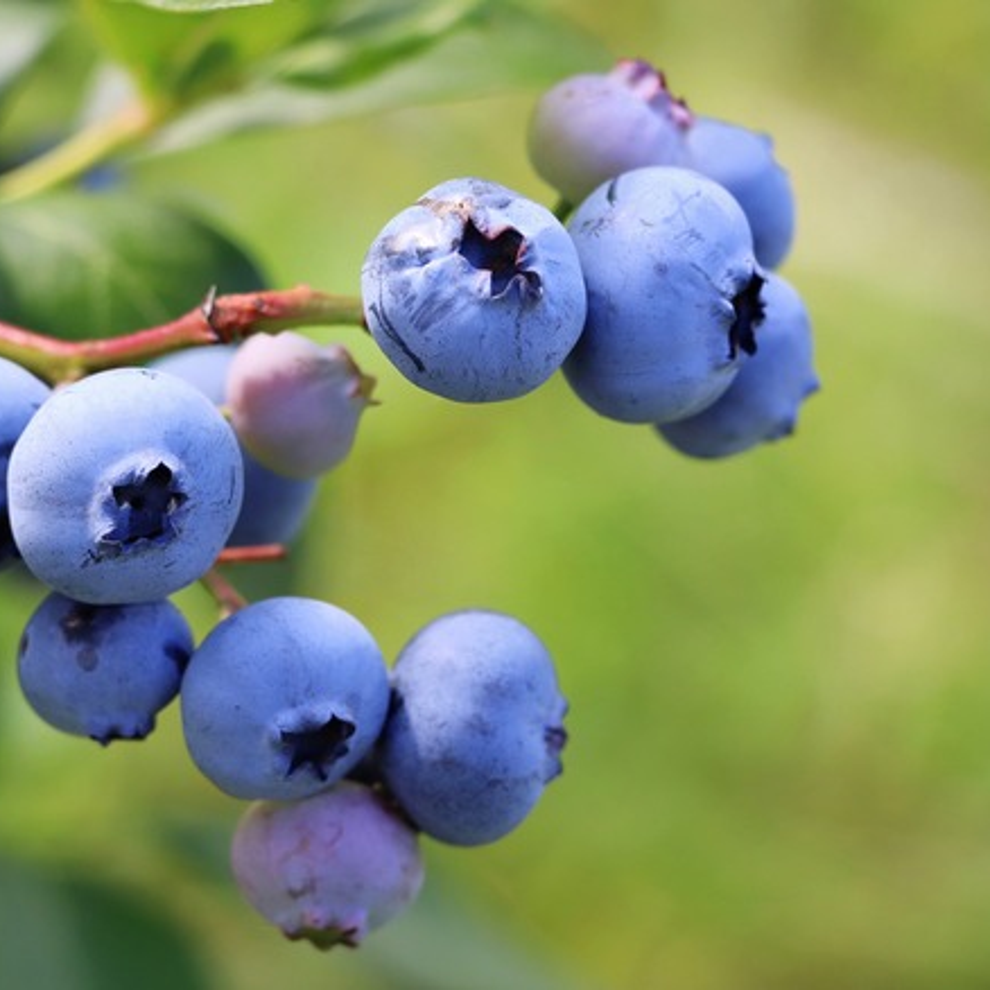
Euclidean distance the blueberry cluster at (136,514) to the unripe pink berry at (326,864): 2.8 cm.
range to the green stem at (127,346): 19.2 cm.
straight-line distance the green stem at (127,346) to the blueberry at (663,294): 3.4 cm.
measured distance pixel (304,704) to pixel (152,439): 2.0 cm.
pixel (242,744)–pixel (139,444) distance: 2.1 cm.
